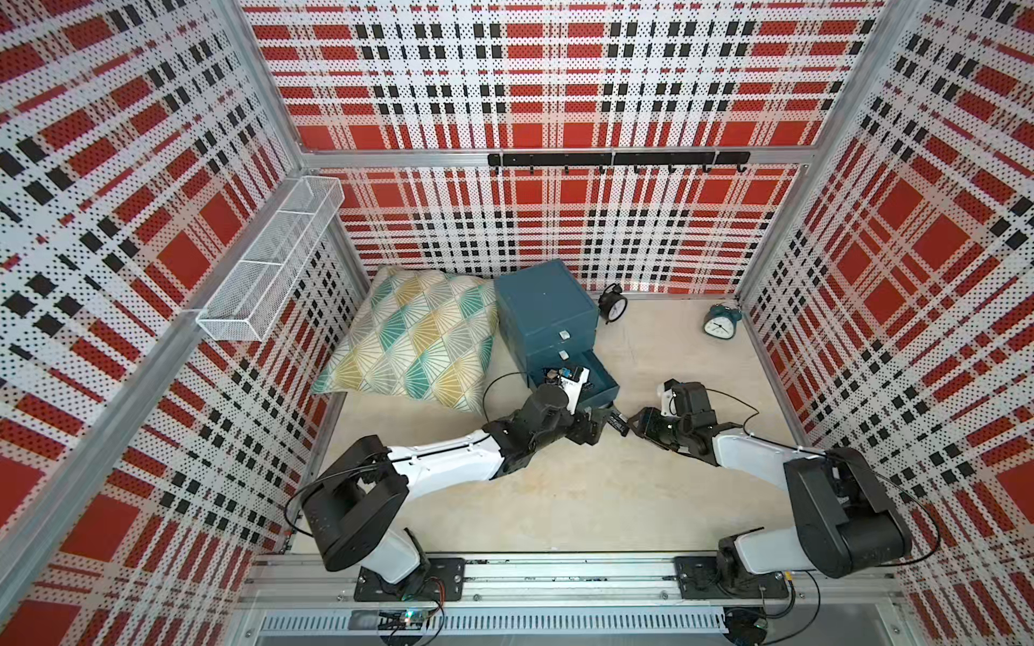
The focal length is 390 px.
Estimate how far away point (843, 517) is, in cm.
44.1
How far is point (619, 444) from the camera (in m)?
0.93
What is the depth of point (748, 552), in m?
0.62
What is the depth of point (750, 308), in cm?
125.3
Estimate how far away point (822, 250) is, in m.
0.93
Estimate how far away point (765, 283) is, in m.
1.17
